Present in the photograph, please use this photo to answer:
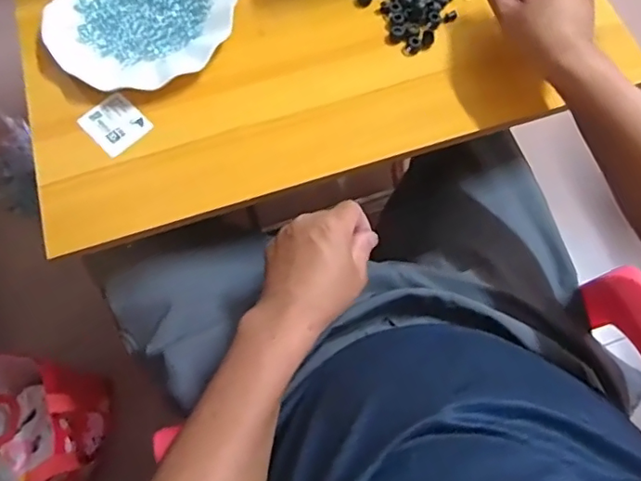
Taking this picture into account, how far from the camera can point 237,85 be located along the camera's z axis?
559 mm

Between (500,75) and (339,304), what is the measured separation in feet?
0.99

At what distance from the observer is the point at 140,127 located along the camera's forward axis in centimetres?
53.4

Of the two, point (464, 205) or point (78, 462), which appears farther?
point (78, 462)

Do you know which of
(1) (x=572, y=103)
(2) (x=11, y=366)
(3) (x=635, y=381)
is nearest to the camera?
(1) (x=572, y=103)

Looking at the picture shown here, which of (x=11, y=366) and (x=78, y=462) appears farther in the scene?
(x=11, y=366)

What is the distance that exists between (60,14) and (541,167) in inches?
27.19

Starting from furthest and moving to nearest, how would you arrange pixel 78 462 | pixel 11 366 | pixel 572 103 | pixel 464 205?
pixel 11 366 > pixel 78 462 > pixel 464 205 > pixel 572 103

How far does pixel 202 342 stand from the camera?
1.664 feet

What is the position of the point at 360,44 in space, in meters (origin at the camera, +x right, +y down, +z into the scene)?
(0.042, -0.203, 0.561)

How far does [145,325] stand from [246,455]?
0.20 meters

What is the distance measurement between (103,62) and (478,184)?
0.42 metres

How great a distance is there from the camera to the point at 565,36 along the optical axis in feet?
1.47

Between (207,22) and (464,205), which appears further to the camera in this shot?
(464,205)

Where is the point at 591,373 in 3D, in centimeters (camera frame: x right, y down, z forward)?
(23.7, 11.5, 48.1)

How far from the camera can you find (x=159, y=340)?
1.689ft

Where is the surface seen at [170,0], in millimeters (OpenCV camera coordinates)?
(-154, -248, 565)

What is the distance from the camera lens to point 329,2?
0.58m

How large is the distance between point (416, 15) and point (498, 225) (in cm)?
23.4

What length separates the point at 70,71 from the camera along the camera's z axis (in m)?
0.53

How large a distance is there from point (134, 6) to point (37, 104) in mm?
140

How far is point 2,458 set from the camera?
0.83 meters

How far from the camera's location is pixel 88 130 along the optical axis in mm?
529
